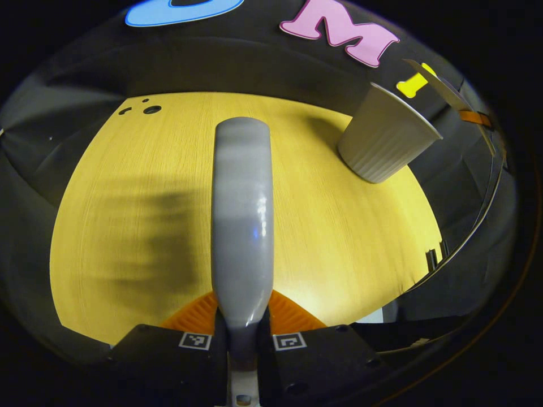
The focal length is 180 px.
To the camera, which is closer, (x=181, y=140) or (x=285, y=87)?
(x=181, y=140)

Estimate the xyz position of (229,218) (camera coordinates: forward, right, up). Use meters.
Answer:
(0.102, -0.024, -0.010)

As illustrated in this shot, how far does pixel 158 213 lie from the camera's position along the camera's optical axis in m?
0.215

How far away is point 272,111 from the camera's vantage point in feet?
1.402

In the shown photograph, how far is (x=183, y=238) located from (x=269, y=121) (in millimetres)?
355

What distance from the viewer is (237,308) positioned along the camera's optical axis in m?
0.089

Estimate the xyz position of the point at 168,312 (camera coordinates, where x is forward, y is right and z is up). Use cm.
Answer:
(15.4, -11.7, -15.1)

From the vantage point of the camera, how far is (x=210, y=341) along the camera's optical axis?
57 millimetres

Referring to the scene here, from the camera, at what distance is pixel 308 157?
359mm

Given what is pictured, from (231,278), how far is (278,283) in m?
0.147

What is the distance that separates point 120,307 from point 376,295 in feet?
1.322

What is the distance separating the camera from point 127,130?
0.274m

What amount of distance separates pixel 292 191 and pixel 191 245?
7.24 inches

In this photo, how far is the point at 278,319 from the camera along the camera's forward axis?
8.7 centimetres

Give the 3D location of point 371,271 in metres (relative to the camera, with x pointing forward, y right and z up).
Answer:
(0.266, 0.184, -0.133)

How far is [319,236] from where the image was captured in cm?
27.1

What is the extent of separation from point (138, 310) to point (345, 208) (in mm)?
373

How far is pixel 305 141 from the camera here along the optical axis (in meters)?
0.389

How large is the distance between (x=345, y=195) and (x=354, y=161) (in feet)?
0.328

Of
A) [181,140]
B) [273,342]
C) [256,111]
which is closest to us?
[273,342]

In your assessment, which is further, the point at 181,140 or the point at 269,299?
the point at 181,140

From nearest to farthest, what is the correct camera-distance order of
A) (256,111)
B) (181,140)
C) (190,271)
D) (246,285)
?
(246,285) → (190,271) → (181,140) → (256,111)

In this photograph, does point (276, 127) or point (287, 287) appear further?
point (276, 127)
